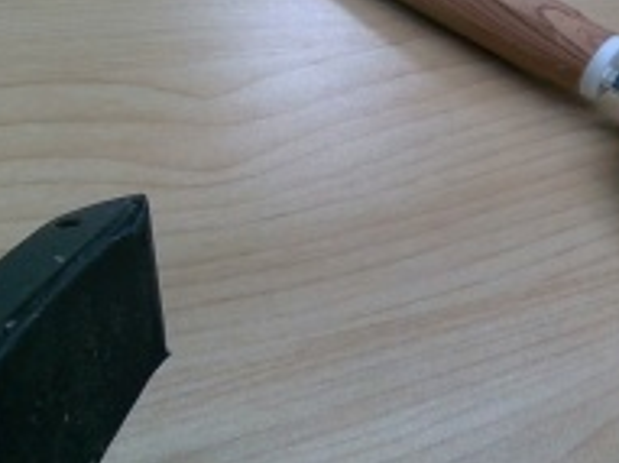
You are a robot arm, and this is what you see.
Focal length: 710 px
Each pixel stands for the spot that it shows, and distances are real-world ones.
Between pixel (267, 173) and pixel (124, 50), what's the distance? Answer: 2.2 inches
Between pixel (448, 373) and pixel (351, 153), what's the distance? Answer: 2.3 inches
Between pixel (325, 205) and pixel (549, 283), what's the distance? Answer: 2.0 inches
